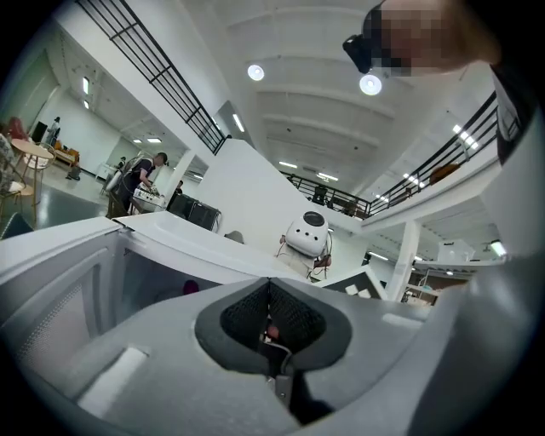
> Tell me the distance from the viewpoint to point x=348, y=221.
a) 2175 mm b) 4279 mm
b
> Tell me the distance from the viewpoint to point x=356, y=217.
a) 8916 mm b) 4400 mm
b
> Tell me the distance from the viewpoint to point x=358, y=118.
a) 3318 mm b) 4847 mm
a
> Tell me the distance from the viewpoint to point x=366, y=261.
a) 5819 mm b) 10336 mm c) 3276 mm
a
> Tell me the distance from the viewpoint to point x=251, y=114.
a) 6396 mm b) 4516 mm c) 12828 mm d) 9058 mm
b
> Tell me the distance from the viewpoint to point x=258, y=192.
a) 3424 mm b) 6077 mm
a
